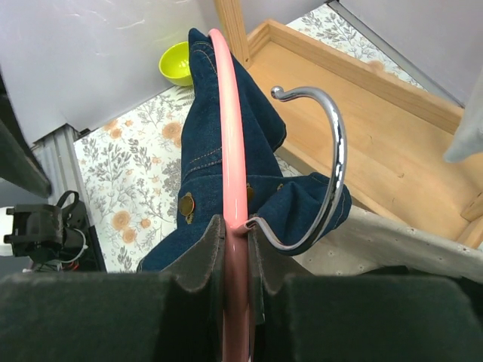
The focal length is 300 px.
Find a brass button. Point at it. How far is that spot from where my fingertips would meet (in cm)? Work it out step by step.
Where the fingertips would meet: at (238, 222), depth ≈ 14.9 cm
Brass button: at (186, 203), depth ≈ 23.8 cm
Ahead = object depth - fingertip depth = 23.8 - 14.9 = 8.9 cm
Right of the fingertips ≈ -4.3 cm
Down from the fingertips ≈ -0.4 cm
Total distance = sqrt(ahead^2 + right^2 + down^2) = sqrt(8.9^2 + (-4.3)^2 + (-0.4)^2) = 9.9 cm
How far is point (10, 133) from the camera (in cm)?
20.4
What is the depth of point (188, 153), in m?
0.259
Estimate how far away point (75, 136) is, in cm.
73.1
